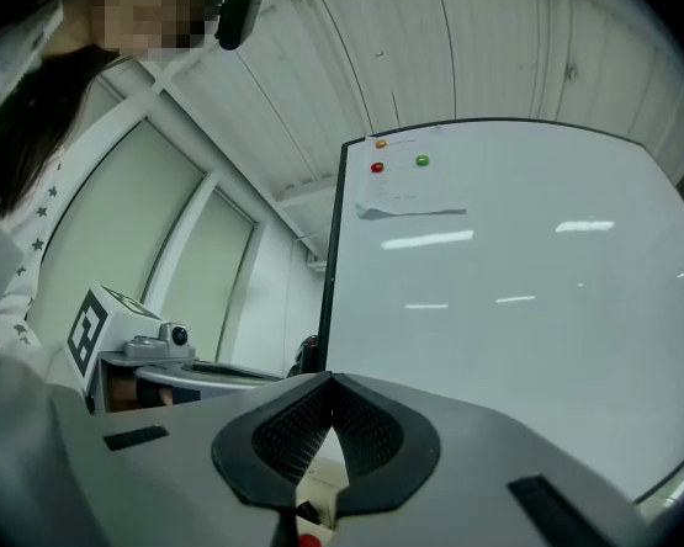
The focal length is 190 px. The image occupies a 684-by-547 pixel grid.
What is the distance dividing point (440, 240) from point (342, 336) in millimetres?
207

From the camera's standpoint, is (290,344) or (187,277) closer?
(187,277)

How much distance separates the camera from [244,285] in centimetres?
176.5

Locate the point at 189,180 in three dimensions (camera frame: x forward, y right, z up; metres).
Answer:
(1.295, -1.379, 0.865)

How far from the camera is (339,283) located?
0.991 feet

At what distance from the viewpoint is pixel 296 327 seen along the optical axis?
7.757 ft

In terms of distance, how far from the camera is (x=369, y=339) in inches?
9.85

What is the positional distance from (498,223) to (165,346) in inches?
17.36

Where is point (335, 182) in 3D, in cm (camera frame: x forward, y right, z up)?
(152.6, -4.8, 78.6)

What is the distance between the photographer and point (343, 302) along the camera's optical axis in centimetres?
28.8

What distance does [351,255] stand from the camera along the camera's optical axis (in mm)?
314

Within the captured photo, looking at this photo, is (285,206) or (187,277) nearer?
(187,277)

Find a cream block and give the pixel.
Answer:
(324, 478)

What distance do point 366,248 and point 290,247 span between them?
83.84 inches

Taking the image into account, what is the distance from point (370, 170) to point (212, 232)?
1.816 meters

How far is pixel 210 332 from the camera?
154.8cm

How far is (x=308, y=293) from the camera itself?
260.5 cm

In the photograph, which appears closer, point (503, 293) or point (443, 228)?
point (503, 293)
